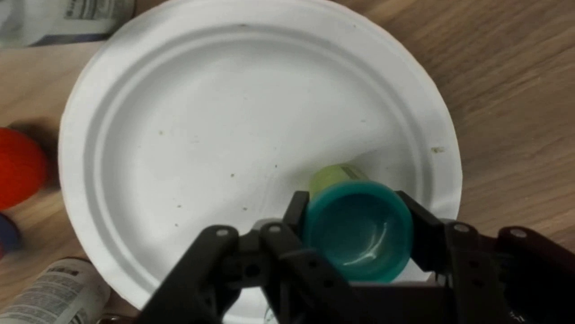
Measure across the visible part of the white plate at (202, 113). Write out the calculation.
Real span ~ 19.8 cm
Edges: (60, 181), (429, 76)
Span in the image = sqrt((429 - 60)**2 + (181 - 76)**2) = 384 px
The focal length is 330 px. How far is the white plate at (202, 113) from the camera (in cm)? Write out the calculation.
Distance = focal length * real span / span in the image = 330 * 19.8 / 384 = 17.0 cm
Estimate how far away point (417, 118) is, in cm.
15.8
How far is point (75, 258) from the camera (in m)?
0.23
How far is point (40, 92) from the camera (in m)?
0.18
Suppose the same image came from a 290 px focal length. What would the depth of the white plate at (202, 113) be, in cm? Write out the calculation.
Distance = focal length * real span / span in the image = 290 * 19.8 / 384 = 15.0 cm
